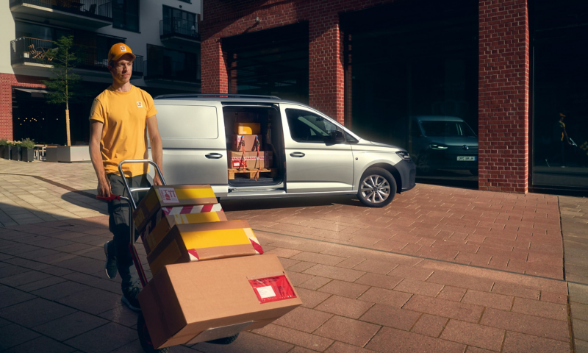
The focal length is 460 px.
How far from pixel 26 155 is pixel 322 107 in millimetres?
14826

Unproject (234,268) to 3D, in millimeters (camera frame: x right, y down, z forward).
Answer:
(-322, 496, 2502)

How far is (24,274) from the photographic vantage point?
4562mm

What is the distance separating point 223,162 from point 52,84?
23.2 m

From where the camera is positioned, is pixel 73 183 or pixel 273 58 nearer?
pixel 73 183

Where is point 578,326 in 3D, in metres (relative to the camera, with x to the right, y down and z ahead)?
(2.04, 1.08, 3.34)

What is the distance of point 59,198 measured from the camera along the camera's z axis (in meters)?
9.59

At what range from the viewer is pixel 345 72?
12.8 meters

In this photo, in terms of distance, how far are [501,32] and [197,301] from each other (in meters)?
9.70

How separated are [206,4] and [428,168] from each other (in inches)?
356

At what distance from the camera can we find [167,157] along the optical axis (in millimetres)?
7234

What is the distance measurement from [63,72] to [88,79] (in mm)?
3009

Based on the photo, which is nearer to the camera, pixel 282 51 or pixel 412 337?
pixel 412 337

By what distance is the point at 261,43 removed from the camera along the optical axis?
14.3 metres

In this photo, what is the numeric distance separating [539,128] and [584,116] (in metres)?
0.85

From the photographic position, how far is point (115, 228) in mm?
3562

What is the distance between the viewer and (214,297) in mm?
2348

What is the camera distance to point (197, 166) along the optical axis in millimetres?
7391

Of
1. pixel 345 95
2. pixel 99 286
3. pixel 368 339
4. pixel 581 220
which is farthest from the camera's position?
pixel 345 95

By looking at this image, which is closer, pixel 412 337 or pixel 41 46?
pixel 412 337

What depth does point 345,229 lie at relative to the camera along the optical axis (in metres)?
6.62

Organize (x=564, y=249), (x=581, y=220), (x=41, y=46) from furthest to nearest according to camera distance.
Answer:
(x=41, y=46) → (x=581, y=220) → (x=564, y=249)

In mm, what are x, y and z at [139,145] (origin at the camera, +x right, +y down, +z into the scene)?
(-1223, -247, 3674)
